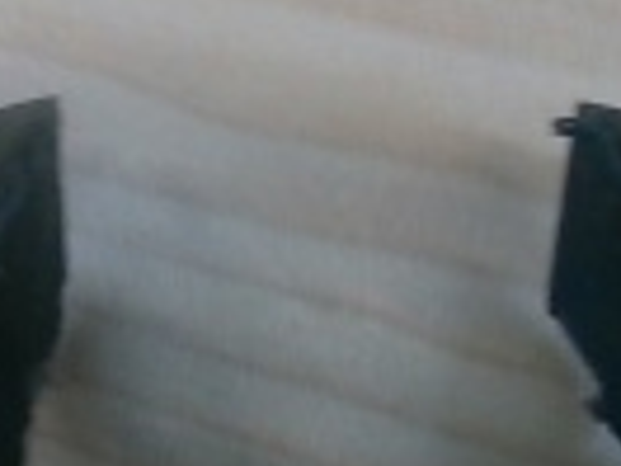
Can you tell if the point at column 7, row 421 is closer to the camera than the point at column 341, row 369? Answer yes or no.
yes
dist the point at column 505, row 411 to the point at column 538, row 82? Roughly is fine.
My estimate is 4 centimetres.
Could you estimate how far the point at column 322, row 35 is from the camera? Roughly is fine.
Close to 13 centimetres.
